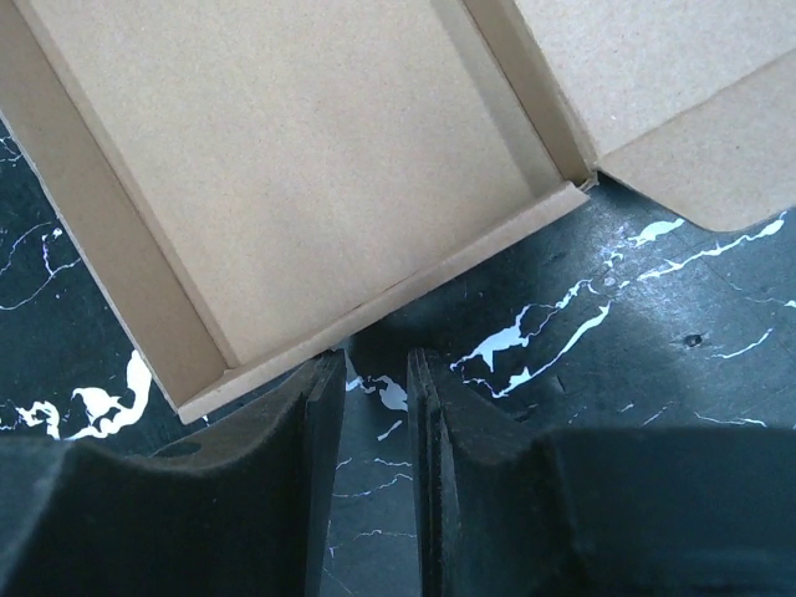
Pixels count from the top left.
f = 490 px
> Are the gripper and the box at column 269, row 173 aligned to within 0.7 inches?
No
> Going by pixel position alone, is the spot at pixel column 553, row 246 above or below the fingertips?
Above
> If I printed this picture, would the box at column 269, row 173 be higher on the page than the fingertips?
Yes
